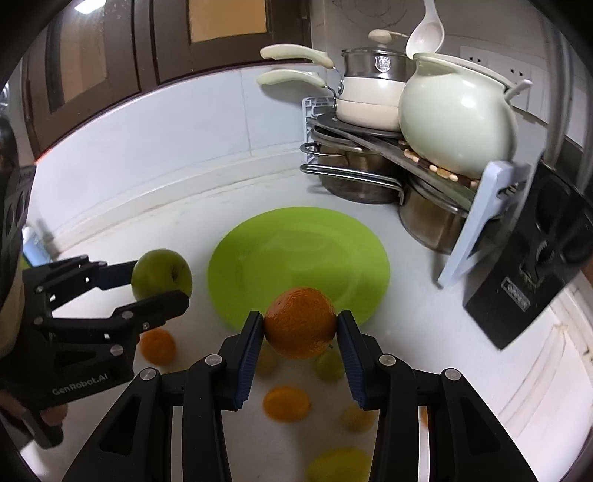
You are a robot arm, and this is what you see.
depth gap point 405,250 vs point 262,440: 6 inches.
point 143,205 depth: 16 inches.
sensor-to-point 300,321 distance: 4 inches.
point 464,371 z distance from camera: 7 inches.
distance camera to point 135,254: 13 inches.
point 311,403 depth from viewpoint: 7 inches.
